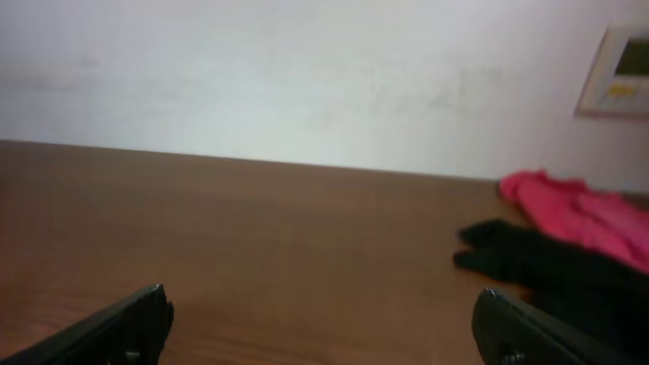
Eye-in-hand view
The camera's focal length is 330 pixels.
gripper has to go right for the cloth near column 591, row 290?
Yes.
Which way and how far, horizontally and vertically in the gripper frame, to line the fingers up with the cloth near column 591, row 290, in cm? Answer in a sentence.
The alignment correction needed for the cloth near column 591, row 290 in the tool frame is 26.1 centimetres to the right and 15.6 centimetres down.
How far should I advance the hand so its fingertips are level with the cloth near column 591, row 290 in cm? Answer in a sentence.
The forward offset of the cloth near column 591, row 290 from the gripper's fingertips along the approach axis is 17.5 centimetres.
